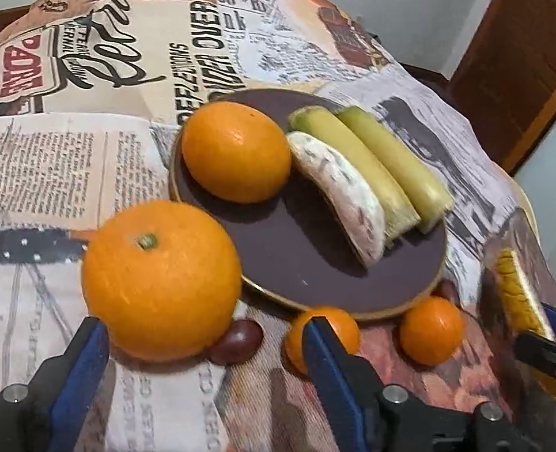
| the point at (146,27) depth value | 38 centimeters |
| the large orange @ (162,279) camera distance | 12 centimeters |
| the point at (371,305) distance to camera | 18 centimeters |
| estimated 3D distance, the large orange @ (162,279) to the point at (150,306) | 1 centimeter |
